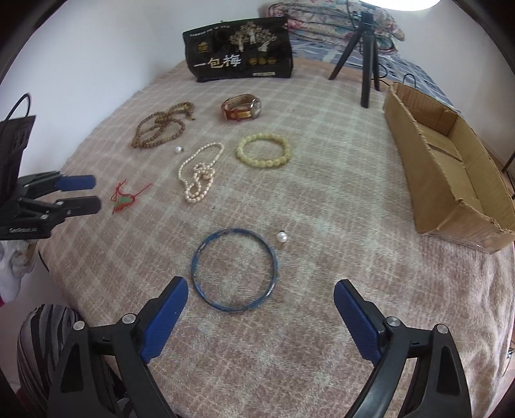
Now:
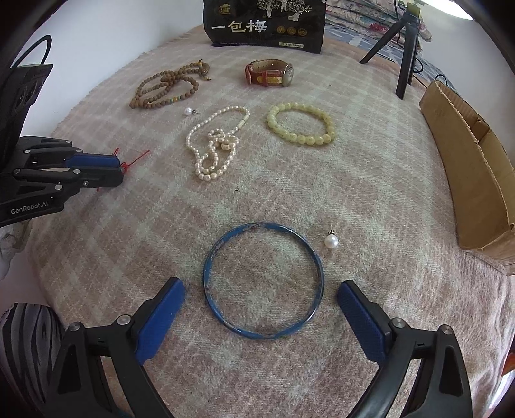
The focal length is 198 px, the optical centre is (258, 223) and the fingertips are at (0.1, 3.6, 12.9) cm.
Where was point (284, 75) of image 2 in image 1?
[251, 109]
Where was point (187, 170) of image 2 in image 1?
[180, 196]
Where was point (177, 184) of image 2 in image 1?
[173, 206]
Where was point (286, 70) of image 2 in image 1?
[253, 104]
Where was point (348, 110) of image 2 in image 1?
[306, 131]
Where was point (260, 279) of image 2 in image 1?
[230, 267]
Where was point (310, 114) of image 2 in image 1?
[272, 140]
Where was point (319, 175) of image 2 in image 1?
[275, 190]
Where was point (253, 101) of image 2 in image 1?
[228, 135]
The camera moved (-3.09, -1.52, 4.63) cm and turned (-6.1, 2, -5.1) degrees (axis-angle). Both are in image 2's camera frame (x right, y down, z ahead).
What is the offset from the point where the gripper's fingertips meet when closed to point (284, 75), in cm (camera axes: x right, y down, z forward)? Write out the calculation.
Same point in image 1: (251, 109)
Lens distortion: too large to triangulate
Depth by eye ≈ 17.6 cm
Right of the camera ≈ 2.8 cm
Down from the camera ≈ -16.6 cm
From the fingertips = (right, down, depth) - fingertips = (2.8, -16.6, 17.6) - (0.1, 3.6, 12.9) = (2.7, -20.2, 4.7) cm
Would closing now pinch that exact spot? no
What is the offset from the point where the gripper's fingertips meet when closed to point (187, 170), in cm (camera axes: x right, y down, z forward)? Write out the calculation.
Same point in image 1: (180, 196)
Lens distortion: too large to triangulate
Depth by eye ≈ 14.2 cm
Right of the camera ≈ -5.5 cm
Down from the camera ≈ -4.1 cm
From the fingertips = (right, down, depth) - fingertips = (-5.5, -4.1, 14.2) - (0.1, 3.6, 12.9) = (-5.6, -7.7, 1.3) cm
Would closing now pinch that exact spot? no
